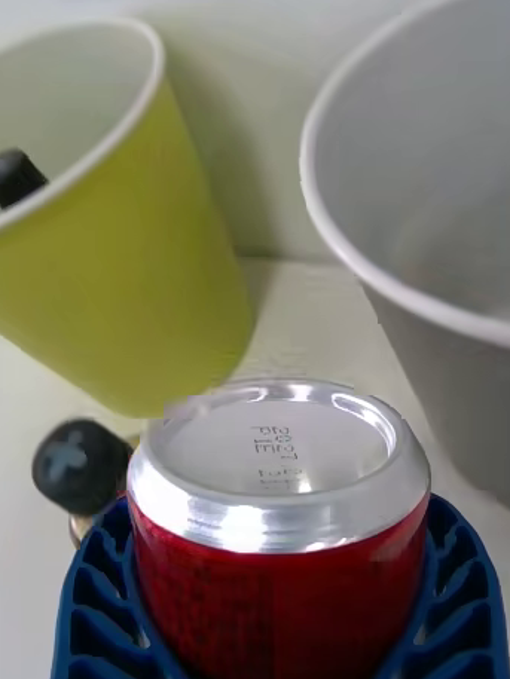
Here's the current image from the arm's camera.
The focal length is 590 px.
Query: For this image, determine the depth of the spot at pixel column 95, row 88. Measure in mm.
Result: Somewhere near 404 millimeters.
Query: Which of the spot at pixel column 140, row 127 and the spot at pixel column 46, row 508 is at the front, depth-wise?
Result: The spot at pixel column 140, row 127 is nearer.
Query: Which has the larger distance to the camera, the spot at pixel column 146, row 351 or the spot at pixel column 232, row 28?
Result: The spot at pixel column 146, row 351, by depth.
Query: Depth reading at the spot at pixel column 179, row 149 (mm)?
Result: Approximately 338 millimeters.
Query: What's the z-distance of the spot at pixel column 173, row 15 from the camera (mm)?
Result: 337 millimeters.
